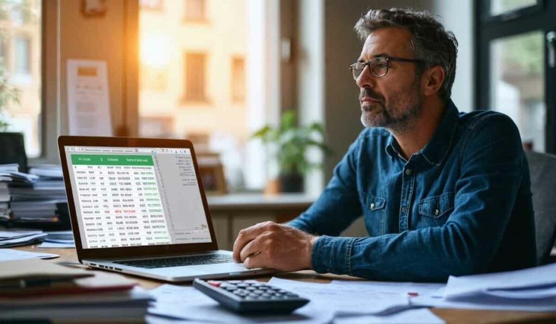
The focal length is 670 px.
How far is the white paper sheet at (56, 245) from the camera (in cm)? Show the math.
Edges: (37, 245), (75, 246)
Real size ~ 10.1 cm
Size in pixels = sqrt((75 - 37)**2 + (246 - 245)**2) = 38 px
Depth = focal length * real size / size in pixels = 670 * 10.1 / 38 = 178.1 cm
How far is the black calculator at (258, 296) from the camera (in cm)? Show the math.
Edges: (207, 296), (307, 298)
Real size ~ 15.0 cm
Size in pixels = sqrt((307 - 207)**2 + (298 - 296)**2) = 100 px
Depth = focal length * real size / size in pixels = 670 * 15.0 / 100 = 100.5 cm
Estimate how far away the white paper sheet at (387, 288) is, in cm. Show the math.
Edges: (330, 285), (440, 288)
Real size ~ 20.4 cm
Size in pixels = sqrt((440 - 330)**2 + (288 - 285)**2) = 110 px
Depth = focal length * real size / size in pixels = 670 * 20.4 / 110 = 124.3 cm
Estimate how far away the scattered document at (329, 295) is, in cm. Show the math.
Edges: (269, 283), (407, 302)
Real size ~ 23.3 cm
Size in pixels = sqrt((407 - 269)**2 + (302 - 283)**2) = 139 px
Depth = focal length * real size / size in pixels = 670 * 23.3 / 139 = 112.3 cm
